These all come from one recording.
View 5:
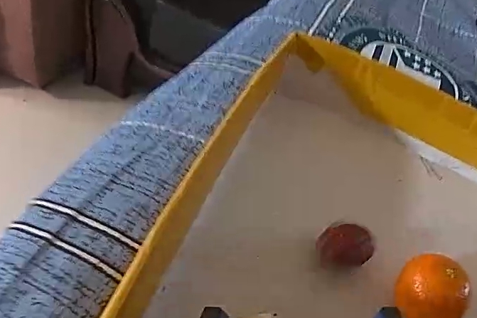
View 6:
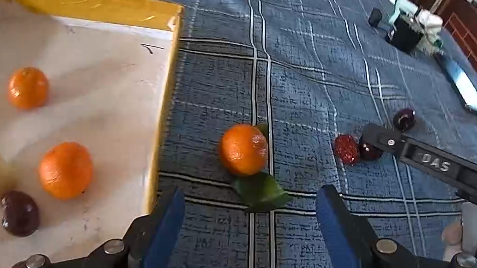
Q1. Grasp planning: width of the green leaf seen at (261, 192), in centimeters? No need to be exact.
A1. 3 cm

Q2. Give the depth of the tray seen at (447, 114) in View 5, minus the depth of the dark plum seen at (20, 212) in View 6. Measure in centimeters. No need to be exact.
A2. 13 cm

